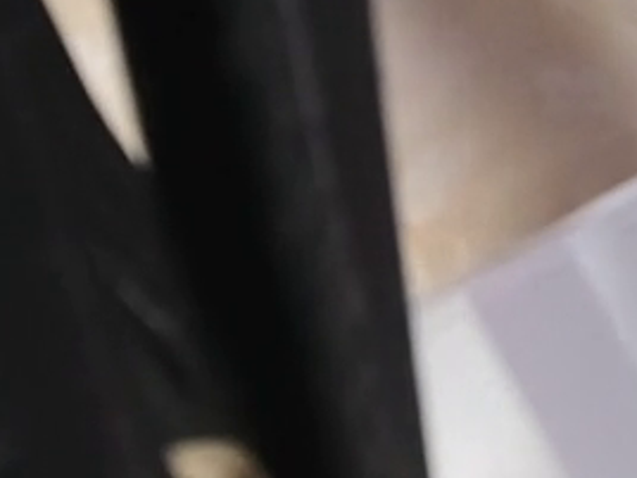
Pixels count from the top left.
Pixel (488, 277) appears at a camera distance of 172 mm.
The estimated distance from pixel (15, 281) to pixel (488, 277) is 129 mm.
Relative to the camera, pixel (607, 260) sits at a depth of 169 mm.
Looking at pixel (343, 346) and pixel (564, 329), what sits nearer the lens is pixel (343, 346).
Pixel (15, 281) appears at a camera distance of 48 mm.
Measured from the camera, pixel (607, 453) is 166 mm away.
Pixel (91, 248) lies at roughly 52 mm from the camera.
